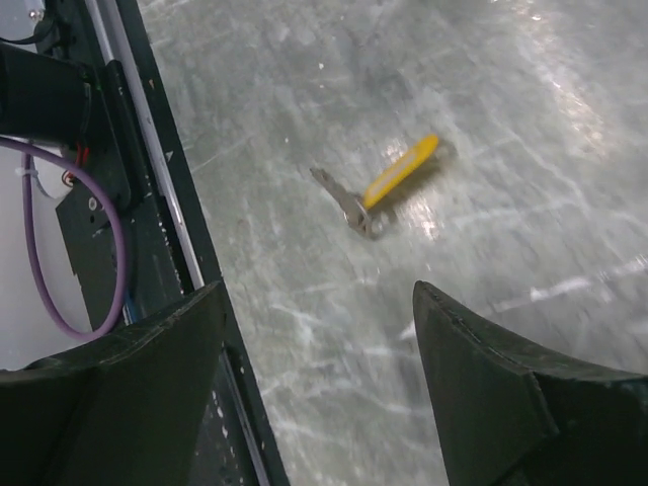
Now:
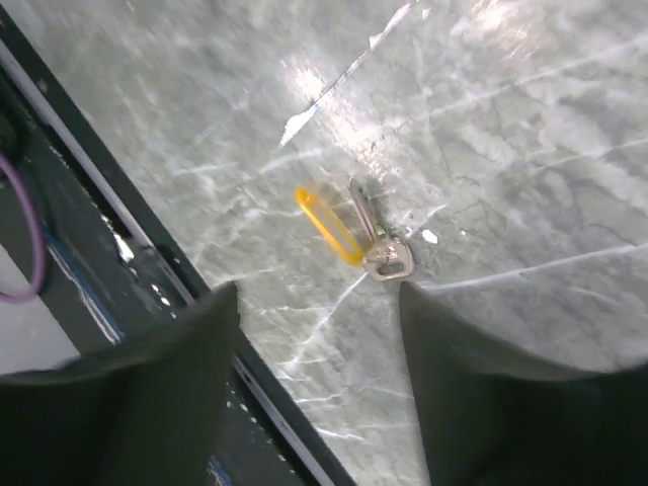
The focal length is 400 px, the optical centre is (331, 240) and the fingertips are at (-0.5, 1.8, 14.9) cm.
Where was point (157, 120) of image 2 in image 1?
[273, 250]
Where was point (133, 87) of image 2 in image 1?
[260, 208]
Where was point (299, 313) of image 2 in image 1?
out of view
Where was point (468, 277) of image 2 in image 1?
out of view
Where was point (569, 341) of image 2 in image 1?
out of view
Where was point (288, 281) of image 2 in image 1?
[356, 463]
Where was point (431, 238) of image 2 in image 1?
out of view
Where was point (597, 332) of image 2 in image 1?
out of view
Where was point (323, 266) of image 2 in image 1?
[399, 467]
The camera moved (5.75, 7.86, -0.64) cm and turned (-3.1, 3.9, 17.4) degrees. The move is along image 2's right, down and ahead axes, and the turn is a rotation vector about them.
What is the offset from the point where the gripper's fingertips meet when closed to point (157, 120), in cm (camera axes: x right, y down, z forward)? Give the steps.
In image 1: (273, 250)
Lens distortion: small
Without the rotation = (273, 250) rotated by (3.1, -3.9, -17.4) degrees = (248, 250)
Shift in y = 250 − 120 = 130 px
Pixels from centre = 250 − 240 = 10 px
Depth = (focal length × move down − pixels from centre × move ahead) ÷ shift = (400 × 7.86 − 10 × (-0.64)) ÷ 130 = (3144 − (-6.4)) ÷ 130 = 3150.4 ÷ 130 = 24.2 cm
Right of the camera = (x − centre x) × depth ÷ focal length = (157 − 331) × 24.2 ÷ 400 = -10.5 cm
Down from the camera = (y − centre y) × depth ÷ focal length = (120 − 240) × 24.2 ÷ 400 = -7.3 cm
From the fingertips = (right, down, depth) − fingertips = (-10.5, -7.3, 24.2) − (-0.5, 1.8, 14.9) = (-10.0, -9.1, 9.3) cm
Between the fingers? no
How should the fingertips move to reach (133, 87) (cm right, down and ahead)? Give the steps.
In image 1: (260, 208)
Lens distortion: small
Without the rotation = (260, 208) rotated by (3.1, -3.9, -17.4) degrees = (222, 213)
Shift in y = 213 − 87 = 126 px
Pixels from centre = 213 − 240 = -27 px
Depth = (focal length × move down − pixels from centre × move ahead) ÷ shift = (400 × 7.86 − (-27) × (-0.64)) ÷ 126 = (3144 − 17.28) ÷ 126 = 3126.72 ÷ 126 = 24.8 cm
Right of the camera ≈ -12.5 cm
Down from the camera ≈ -9.6 cm
From the fingertips = (right, down, depth) − fingertips = (-12.5, -9.6, 24.8) − (-0.5, 1.8, 14.9) = (-12.0, -11.4, 9.9) cm
Between the fingers? no
